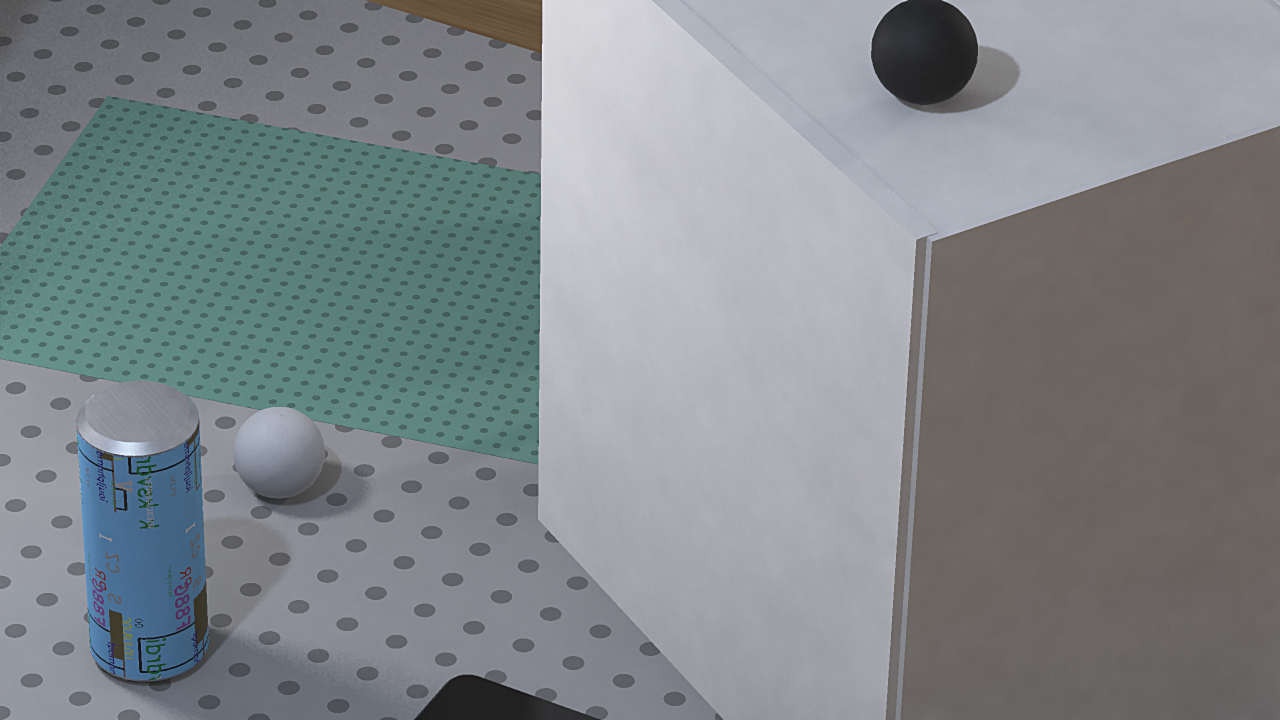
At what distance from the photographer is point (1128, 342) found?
6.432 ft

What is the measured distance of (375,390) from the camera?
2.342m

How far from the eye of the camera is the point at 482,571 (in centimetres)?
223.2

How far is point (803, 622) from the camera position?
205.2 cm

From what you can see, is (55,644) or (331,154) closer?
(55,644)

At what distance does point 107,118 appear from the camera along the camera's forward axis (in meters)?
2.530

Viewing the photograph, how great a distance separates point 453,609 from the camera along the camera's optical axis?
2209 mm

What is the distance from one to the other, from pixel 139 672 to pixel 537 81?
52.9cm

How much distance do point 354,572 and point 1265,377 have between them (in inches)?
17.85

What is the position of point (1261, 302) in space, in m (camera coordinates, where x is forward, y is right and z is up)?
(1.991, 0.255, 0.024)

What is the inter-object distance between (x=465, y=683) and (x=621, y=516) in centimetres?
10.4

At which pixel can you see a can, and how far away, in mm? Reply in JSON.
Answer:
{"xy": [143, 530], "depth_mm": 2107}

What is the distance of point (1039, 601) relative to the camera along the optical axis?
2.018 meters

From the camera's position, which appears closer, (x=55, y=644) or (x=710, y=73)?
(x=710, y=73)

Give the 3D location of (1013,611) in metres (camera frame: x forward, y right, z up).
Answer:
(2.012, 0.155, -0.104)

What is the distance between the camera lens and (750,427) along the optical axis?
80.37 inches

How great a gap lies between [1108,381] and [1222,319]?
57 millimetres

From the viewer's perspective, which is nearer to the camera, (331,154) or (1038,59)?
(1038,59)
